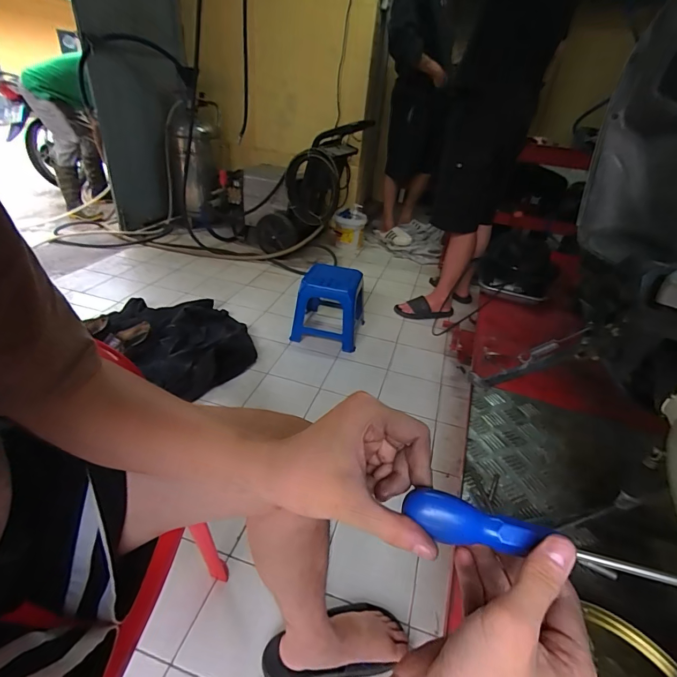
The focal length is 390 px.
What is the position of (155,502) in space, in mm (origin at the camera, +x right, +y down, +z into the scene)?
(-193, 172, 406)

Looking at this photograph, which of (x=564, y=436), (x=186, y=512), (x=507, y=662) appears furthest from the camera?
(x=564, y=436)

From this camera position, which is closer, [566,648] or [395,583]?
[566,648]

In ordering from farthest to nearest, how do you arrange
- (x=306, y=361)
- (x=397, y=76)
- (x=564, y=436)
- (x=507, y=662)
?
(x=397, y=76) → (x=306, y=361) → (x=564, y=436) → (x=507, y=662)

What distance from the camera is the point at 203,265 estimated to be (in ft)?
6.79

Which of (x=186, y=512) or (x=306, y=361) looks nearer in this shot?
(x=186, y=512)

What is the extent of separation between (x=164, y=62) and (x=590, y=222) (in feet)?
7.59

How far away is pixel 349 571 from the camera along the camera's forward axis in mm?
832

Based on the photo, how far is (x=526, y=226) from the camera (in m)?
2.00

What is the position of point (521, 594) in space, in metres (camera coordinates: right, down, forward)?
(0.094, 0.131, 0.199)

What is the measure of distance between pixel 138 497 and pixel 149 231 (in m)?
2.31

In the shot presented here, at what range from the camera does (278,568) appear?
0.51 metres

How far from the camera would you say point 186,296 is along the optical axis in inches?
68.13

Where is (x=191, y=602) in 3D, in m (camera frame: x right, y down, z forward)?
(-0.298, 0.535, 0.784)

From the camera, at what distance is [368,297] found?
1924 mm

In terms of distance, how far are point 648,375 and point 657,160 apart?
0.56m

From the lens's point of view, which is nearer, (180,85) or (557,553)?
(557,553)

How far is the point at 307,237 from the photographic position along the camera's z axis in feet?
6.91

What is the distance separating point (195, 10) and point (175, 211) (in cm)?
110.4

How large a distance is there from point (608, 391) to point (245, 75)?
98.30 inches

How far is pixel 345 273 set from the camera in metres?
1.57

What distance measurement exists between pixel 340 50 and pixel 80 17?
1.30m

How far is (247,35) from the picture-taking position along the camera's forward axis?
2.19 metres
